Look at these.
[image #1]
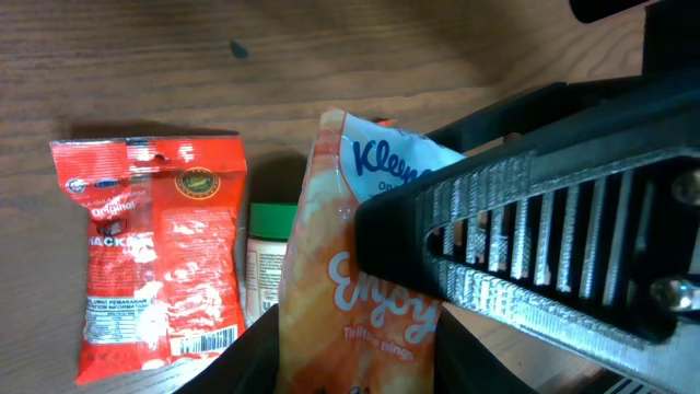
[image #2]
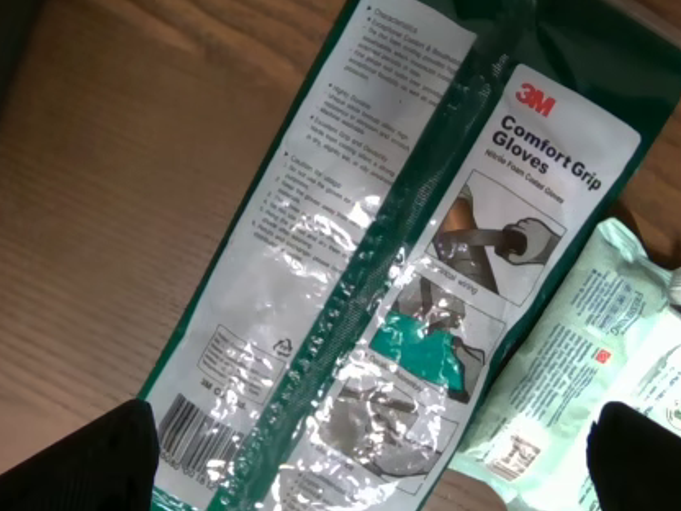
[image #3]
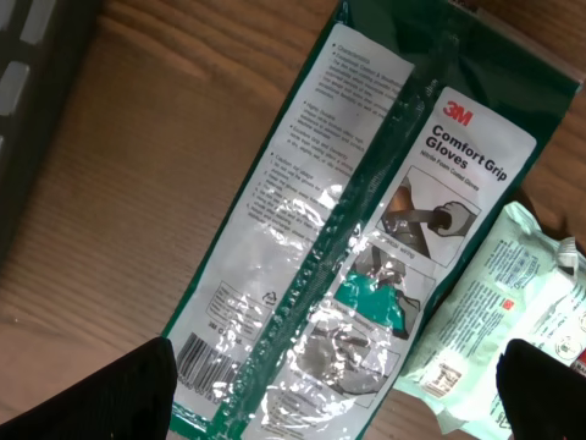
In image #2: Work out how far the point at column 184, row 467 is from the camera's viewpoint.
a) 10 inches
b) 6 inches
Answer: a
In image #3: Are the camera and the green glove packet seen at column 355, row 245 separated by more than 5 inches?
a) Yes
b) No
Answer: a
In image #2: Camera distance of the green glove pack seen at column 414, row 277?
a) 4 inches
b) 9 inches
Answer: b
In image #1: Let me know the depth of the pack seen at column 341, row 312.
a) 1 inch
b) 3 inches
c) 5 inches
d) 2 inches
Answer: b
